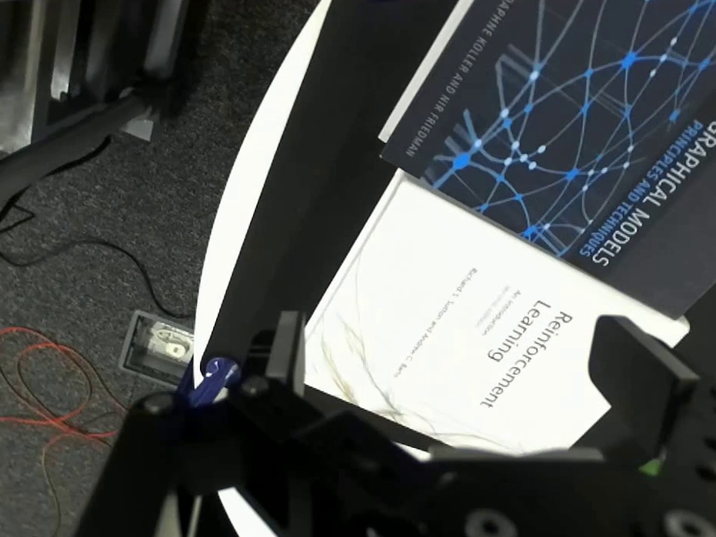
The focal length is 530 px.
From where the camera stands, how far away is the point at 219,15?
98.5 cm

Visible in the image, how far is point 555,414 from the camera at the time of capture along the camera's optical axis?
426 mm

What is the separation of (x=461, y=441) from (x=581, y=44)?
12.39 inches

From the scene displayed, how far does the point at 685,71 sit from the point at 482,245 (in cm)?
14.8

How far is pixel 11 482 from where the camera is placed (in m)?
1.658

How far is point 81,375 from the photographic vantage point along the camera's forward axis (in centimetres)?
143.0

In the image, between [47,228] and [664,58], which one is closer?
[664,58]

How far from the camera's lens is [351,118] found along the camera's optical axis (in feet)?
1.168

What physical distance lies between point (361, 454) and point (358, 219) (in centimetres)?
31.1

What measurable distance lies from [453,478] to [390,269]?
0.287m

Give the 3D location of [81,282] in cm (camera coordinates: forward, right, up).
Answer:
(128.3, -68.5, -3.5)

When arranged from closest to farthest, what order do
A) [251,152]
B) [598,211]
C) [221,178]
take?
[598,211], [251,152], [221,178]

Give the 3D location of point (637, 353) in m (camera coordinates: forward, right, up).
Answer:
(0.139, 0.072, -0.022)

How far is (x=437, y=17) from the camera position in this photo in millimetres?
327

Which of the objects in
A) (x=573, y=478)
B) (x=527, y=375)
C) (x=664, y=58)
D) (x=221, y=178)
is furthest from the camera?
(x=221, y=178)

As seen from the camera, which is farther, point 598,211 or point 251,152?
point 251,152

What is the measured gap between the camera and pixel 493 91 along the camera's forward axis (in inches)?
11.80

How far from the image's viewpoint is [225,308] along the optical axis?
428 mm

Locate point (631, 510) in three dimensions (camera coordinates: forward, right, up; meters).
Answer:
(0.078, 0.040, -0.035)

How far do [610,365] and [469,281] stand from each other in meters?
0.219

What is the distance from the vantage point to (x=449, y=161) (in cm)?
31.9

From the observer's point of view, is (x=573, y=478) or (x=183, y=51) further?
(x=183, y=51)

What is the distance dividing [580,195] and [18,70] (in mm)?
801
